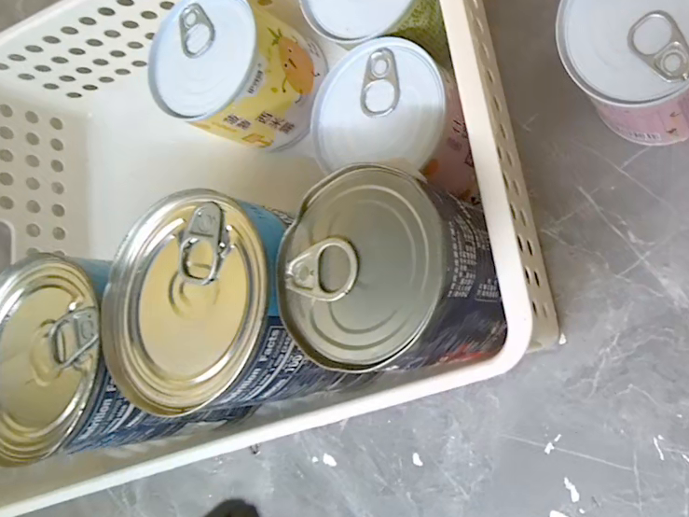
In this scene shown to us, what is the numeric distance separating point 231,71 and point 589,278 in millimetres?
220

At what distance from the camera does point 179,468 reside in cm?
43.4

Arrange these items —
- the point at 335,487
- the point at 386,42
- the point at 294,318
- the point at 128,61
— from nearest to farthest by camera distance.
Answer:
the point at 294,318 → the point at 386,42 → the point at 335,487 → the point at 128,61

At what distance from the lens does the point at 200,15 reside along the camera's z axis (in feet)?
1.261

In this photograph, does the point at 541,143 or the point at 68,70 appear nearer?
the point at 541,143

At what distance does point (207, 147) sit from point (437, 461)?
244 millimetres

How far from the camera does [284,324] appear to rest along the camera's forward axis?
0.871ft

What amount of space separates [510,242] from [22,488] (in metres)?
0.292

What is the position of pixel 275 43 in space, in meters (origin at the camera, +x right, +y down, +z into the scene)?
(-0.036, -0.116, 0.376)

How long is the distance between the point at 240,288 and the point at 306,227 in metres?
0.037

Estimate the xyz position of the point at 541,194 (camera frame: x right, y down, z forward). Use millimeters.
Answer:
(104, -31, 318)

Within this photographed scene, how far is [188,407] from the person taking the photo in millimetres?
286

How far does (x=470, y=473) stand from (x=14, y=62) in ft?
1.220

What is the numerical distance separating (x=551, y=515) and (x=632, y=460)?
0.047m

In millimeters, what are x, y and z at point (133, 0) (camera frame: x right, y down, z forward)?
(-120, -147, 417)

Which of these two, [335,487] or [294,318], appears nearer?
[294,318]

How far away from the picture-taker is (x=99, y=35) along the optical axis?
447mm

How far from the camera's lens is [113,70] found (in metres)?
0.483

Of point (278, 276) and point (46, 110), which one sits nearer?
point (278, 276)

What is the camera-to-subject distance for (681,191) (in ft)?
0.907

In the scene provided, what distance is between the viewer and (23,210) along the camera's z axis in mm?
482

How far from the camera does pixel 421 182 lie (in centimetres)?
24.3

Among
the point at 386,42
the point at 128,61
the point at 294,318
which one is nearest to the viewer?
the point at 294,318
